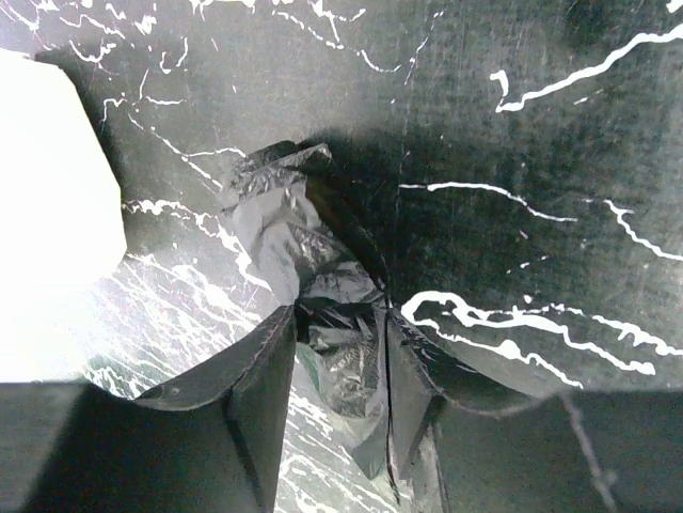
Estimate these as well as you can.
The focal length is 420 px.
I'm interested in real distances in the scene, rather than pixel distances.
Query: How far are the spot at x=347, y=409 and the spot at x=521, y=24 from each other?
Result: 12.7cm
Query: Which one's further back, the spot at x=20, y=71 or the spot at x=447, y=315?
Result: the spot at x=20, y=71
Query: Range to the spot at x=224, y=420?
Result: 6.0cm
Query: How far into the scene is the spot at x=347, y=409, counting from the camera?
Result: 14.5cm
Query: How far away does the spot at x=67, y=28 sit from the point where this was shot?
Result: 21.0cm
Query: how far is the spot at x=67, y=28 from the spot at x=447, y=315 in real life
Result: 23.4cm
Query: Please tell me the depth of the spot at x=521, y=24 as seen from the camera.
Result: 10.5cm
